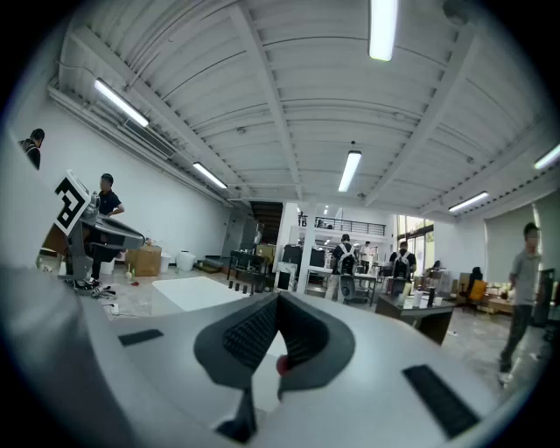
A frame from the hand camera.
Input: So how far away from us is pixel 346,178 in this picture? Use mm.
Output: 2103 mm
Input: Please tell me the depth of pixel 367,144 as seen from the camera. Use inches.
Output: 62.7 in
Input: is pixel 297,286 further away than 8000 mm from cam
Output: no
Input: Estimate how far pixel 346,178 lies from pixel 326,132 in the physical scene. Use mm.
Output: 873 mm
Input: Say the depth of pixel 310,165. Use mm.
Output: 2460 mm
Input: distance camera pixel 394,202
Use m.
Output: 2.940 m
